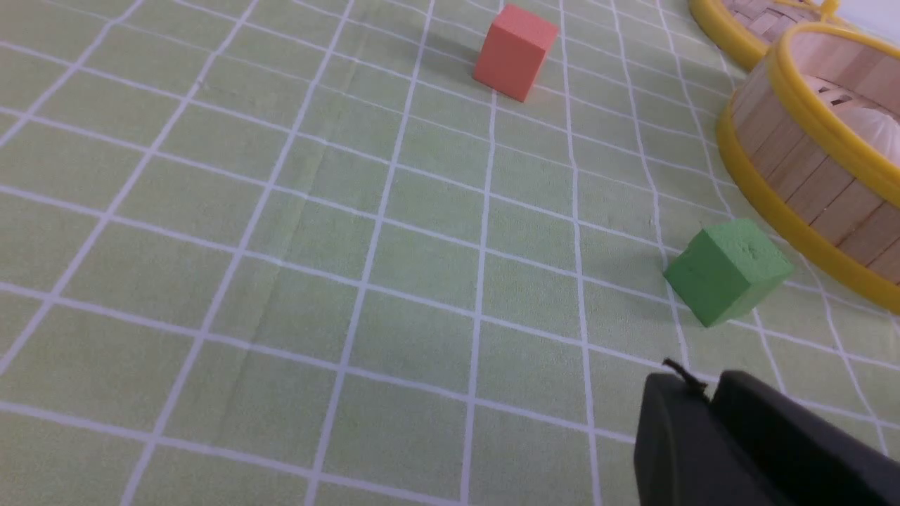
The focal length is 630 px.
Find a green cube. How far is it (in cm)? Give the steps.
Pixel: (729, 268)
Edge pixels: (687, 305), (765, 235)
Apparent size = √((765 - 687)² + (305 - 235)²) = 105 px
True size ≈ 4.9 cm
Distance from the camera = focal length × true size / apparent size = 630 × 4.9 / 105 = 29.4 cm
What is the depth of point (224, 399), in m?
0.203
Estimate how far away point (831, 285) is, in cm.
35.6
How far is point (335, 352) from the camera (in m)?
0.228
